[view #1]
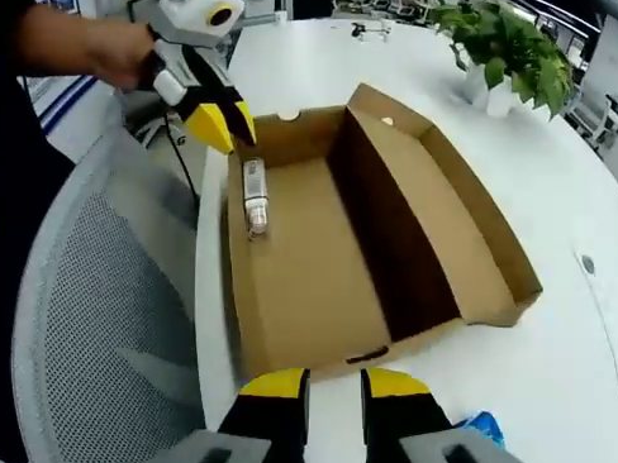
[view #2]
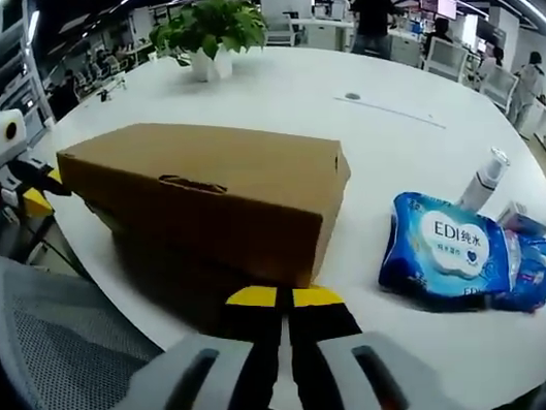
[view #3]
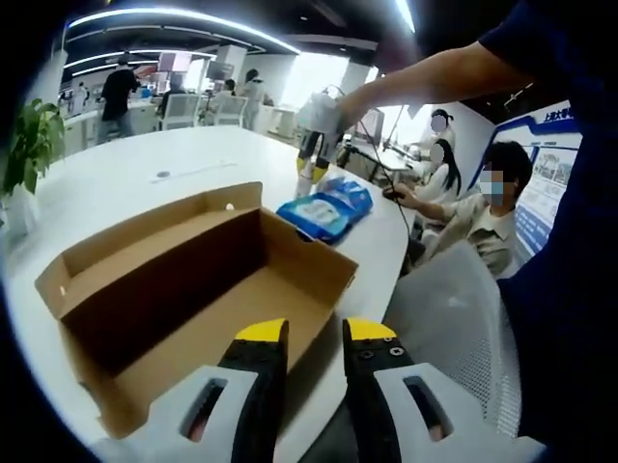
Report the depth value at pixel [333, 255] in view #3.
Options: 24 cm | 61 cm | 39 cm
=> 24 cm
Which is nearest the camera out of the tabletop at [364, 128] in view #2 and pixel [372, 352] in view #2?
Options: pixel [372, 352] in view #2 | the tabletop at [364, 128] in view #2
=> pixel [372, 352] in view #2
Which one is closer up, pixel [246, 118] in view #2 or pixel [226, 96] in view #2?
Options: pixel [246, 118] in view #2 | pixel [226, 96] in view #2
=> pixel [246, 118] in view #2
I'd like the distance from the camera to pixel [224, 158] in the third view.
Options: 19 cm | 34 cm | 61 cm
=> 61 cm
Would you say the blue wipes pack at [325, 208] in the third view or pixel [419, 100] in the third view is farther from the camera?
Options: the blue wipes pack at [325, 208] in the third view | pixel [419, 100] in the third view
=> the blue wipes pack at [325, 208] in the third view
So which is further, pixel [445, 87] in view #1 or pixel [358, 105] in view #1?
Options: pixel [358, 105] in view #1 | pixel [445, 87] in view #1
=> pixel [445, 87] in view #1
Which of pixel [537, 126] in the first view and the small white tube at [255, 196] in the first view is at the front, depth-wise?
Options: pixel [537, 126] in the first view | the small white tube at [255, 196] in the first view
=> the small white tube at [255, 196] in the first view
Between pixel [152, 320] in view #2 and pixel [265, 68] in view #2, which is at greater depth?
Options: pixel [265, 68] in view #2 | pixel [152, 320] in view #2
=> pixel [265, 68] in view #2
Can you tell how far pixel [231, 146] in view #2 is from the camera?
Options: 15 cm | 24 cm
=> 15 cm
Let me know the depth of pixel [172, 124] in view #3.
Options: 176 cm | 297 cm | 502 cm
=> 176 cm
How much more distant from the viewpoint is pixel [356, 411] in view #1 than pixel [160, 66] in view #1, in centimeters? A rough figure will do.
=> 3 cm
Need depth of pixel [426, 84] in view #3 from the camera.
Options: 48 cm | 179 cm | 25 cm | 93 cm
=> 25 cm
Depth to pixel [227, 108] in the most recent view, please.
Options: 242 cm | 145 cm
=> 242 cm
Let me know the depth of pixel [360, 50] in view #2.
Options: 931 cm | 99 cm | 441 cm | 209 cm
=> 209 cm
